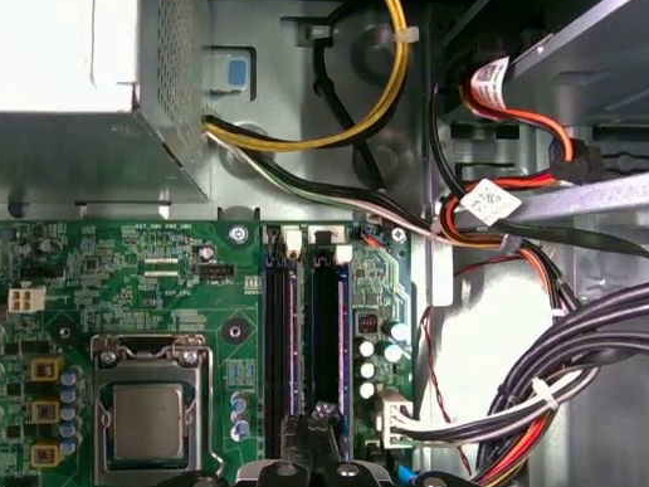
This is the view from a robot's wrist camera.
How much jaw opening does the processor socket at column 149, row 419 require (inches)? 1.2 inches
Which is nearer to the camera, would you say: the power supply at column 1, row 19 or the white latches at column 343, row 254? The power supply
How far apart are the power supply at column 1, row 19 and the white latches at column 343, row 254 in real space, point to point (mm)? 151 millimetres
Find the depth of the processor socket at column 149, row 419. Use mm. 215 millimetres
